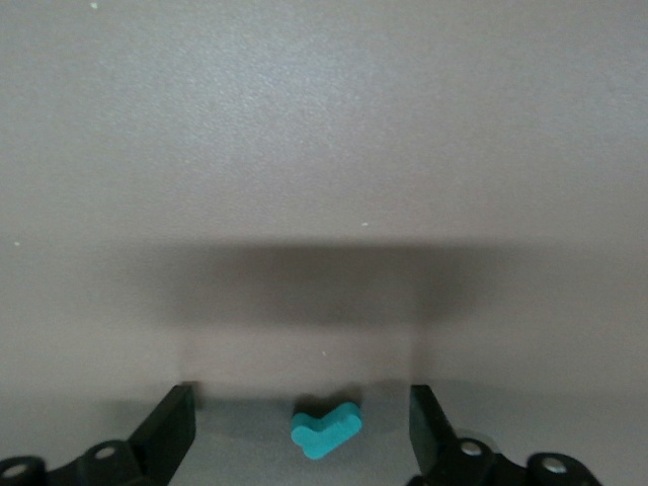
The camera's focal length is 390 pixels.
Question: Length of the straight line joining the spot at pixel (47, 449) and the spot at pixel (71, 420), in meters? Digits only.
Answer: 0.016

Question: How distant is the spot at pixel (631, 144) from the spot at pixel (256, 135), in meters? Digits only.
Answer: 0.134

Question: Please verify whether the lens is less than 0.2 metres from the spot at pixel (463, 108). Reply YES or NO.
Answer: YES.

Question: What is the depth value of the spot at pixel (523, 458), in meters? Digits only.
Answer: 0.161

Question: What distance is the spot at pixel (71, 420) from the camera at, in meters? Digits only.
Answer: 0.150

